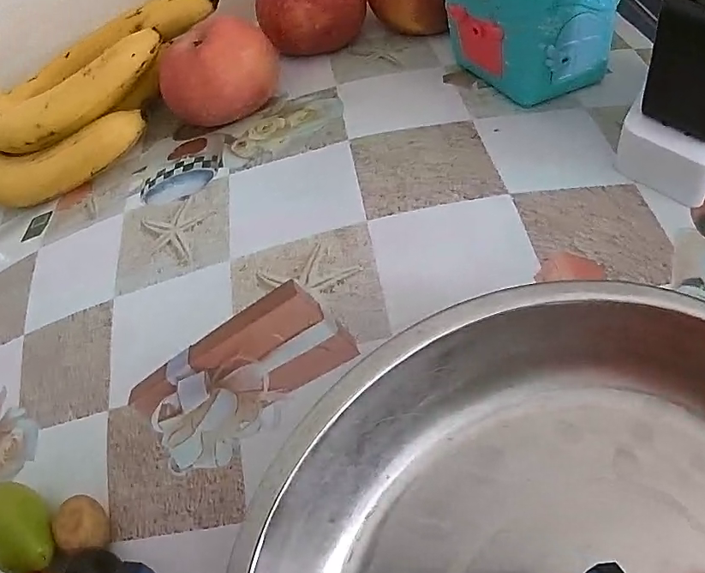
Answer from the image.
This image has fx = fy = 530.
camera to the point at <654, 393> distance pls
Relative to the camera, the point at <654, 393> sits at a depth of 17 centimetres.
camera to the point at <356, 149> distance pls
Relative to the camera, the point at <356, 149> sits at a depth of 27 centimetres.
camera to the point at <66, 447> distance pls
Relative to the camera, the point at <66, 447> sits at a depth of 21 centimetres.
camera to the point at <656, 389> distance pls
Relative to the camera, the point at <656, 389> sits at a depth of 16 centimetres.
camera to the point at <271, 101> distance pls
Relative to the camera, the point at <271, 101> sits at a depth of 32 centimetres.
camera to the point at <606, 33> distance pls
Relative to the camera, the point at <606, 33> sits at a depth of 24 centimetres.
